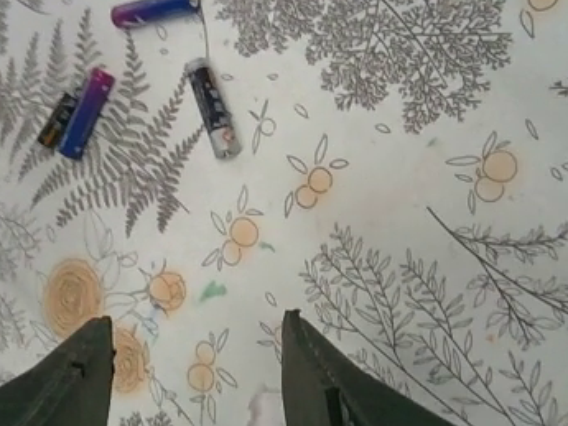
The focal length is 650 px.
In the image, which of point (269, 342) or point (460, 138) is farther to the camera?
point (269, 342)

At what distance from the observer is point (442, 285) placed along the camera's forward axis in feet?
0.706

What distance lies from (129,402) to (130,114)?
0.127 metres

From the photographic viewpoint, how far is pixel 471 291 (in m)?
0.211

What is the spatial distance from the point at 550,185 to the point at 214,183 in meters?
0.121

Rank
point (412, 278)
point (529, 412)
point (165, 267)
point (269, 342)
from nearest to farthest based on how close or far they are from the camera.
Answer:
point (529, 412) < point (412, 278) < point (269, 342) < point (165, 267)

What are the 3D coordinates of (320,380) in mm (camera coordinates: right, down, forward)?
(6, 27, 104)

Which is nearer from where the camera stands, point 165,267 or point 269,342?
point 269,342

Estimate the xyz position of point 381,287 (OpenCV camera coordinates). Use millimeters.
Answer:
(32, 25, 224)

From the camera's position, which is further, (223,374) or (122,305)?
(122,305)

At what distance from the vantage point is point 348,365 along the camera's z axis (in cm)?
11.3

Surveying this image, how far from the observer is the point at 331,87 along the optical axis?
0.792 ft

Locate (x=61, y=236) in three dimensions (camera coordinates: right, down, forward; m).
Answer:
(-0.107, 0.011, 0.301)

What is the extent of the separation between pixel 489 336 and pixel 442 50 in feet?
0.308

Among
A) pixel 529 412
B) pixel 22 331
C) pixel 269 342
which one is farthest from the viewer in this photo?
pixel 22 331

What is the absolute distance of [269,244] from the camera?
0.809ft

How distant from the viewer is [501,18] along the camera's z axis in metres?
0.216

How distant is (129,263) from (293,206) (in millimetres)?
83

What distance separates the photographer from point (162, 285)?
0.269 metres

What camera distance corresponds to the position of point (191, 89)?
0.859ft

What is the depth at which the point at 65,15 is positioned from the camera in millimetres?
314

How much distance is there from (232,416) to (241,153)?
0.103 m

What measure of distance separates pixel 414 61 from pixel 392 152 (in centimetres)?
3.1
